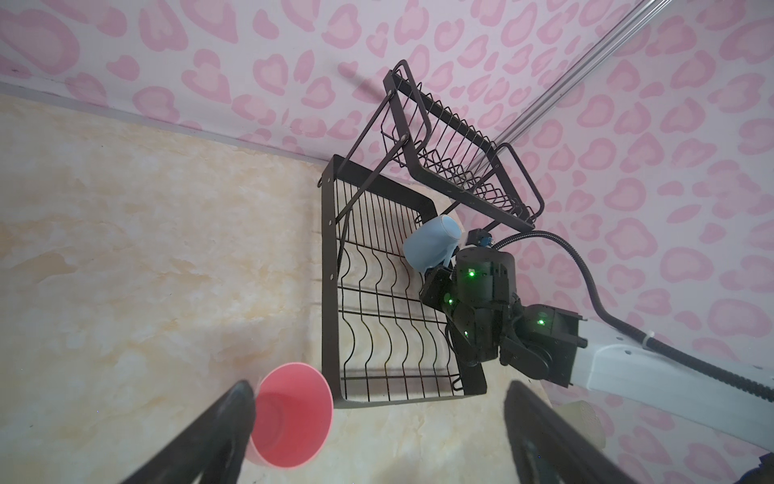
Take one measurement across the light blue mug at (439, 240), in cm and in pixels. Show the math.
True size ≈ 12.2 cm
Edge pixels: (410, 264), (459, 225)
Size in pixels = √((459 - 410)² + (264 - 225)²) = 63 px
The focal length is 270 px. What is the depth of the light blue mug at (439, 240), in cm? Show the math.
Depth = focal length × true size / size in pixels = 270 × 12.2 / 63 = 52.3 cm
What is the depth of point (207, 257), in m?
0.37
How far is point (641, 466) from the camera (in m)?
0.59
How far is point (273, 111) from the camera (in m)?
0.51
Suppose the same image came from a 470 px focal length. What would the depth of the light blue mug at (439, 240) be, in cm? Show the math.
Depth = focal length × true size / size in pixels = 470 × 12.2 / 63 = 91.0 cm
